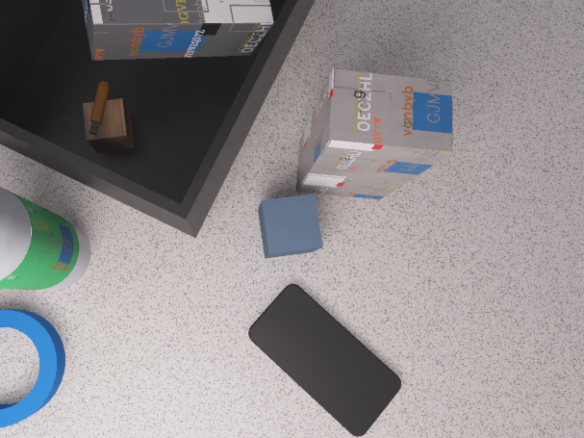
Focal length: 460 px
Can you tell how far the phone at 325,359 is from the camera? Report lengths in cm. about 47.4 cm
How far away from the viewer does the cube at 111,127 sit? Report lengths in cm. about 44.8 cm
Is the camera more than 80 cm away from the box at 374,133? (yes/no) no
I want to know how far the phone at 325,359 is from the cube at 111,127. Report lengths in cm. about 32.1 cm
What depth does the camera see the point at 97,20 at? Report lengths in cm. about 35.2 cm
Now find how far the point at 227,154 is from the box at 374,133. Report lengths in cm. about 14.5 cm
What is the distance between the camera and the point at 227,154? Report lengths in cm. about 42.9 cm
